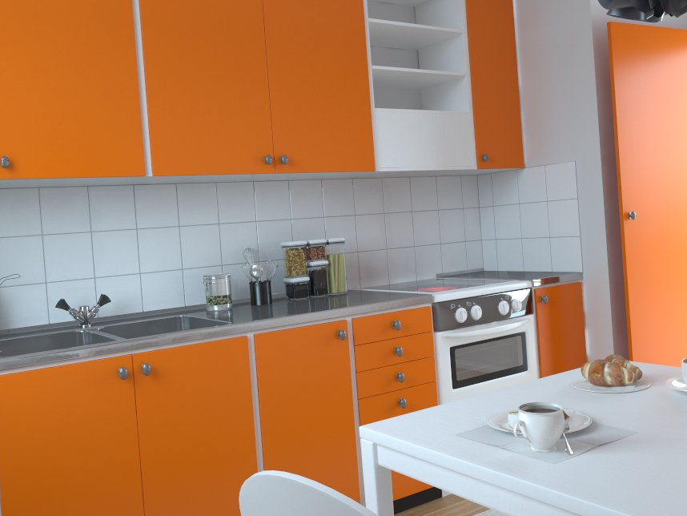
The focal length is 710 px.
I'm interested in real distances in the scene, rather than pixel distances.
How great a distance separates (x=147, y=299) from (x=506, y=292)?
62.2 inches

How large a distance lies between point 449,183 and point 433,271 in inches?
19.8

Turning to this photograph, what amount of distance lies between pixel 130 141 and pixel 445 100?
176cm

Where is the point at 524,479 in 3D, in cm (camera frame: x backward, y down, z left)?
(-109, 33, -27)

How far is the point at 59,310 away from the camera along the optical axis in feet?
9.10

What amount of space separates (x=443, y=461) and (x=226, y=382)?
4.43 ft

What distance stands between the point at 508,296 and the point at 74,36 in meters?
2.09

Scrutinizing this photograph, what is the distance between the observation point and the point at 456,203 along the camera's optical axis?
3973 mm

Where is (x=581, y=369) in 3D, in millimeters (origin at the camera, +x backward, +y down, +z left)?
(-1651, 257, -548)

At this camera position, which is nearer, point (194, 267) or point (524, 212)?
point (194, 267)

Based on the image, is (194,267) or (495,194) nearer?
(194,267)

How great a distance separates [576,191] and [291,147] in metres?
1.49

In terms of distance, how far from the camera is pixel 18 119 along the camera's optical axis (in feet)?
7.73

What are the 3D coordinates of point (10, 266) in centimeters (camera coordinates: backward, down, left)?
(-267, 3, 127)

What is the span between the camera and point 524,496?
3.60 ft

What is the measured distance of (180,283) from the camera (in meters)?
3.06

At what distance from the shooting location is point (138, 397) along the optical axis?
89.5 inches

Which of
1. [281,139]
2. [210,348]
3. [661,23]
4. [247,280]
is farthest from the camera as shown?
[661,23]

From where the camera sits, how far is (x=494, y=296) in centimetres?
318

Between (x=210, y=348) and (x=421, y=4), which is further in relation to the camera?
(x=421, y=4)

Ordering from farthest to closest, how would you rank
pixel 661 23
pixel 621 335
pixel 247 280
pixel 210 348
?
pixel 661 23 > pixel 621 335 > pixel 247 280 > pixel 210 348

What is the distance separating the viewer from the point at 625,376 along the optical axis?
5.16ft

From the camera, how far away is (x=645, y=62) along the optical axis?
3.38 meters
